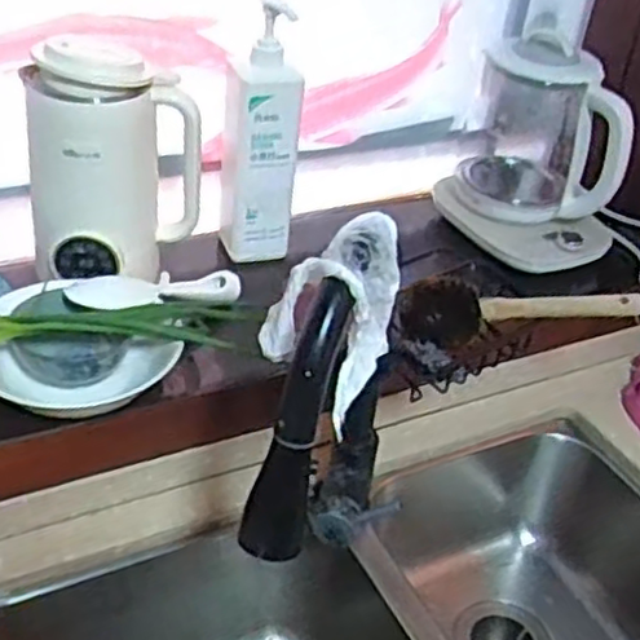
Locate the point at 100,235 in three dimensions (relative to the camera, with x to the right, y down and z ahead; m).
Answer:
(-0.210, -0.080, 0.830)

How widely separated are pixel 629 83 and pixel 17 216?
728mm

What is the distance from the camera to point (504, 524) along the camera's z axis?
3.515ft

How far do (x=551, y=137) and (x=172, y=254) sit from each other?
0.471 meters

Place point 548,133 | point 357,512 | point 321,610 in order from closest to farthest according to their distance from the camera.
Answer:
point 357,512, point 321,610, point 548,133

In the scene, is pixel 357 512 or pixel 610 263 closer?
pixel 357 512

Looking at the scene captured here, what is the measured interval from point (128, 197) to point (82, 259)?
0.075 meters

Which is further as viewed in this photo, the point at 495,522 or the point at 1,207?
the point at 495,522

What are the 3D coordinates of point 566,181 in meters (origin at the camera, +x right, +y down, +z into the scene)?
(0.297, -0.167, 1.045)

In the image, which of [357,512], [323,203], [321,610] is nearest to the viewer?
[357,512]

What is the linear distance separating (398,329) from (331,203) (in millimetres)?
401

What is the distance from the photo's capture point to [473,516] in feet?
3.767

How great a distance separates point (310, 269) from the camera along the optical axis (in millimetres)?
582

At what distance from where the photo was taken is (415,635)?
30.67 inches

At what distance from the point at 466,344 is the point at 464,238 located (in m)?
0.300

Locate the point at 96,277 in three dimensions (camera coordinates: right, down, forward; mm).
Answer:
(-213, -41, 829)

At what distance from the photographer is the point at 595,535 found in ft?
3.263

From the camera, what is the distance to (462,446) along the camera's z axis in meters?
0.971

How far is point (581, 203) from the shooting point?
1.057 m

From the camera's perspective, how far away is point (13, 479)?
2.567ft

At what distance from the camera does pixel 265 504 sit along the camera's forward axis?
58.2 centimetres

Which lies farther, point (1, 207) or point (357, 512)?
point (1, 207)

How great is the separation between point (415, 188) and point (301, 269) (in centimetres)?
57.3
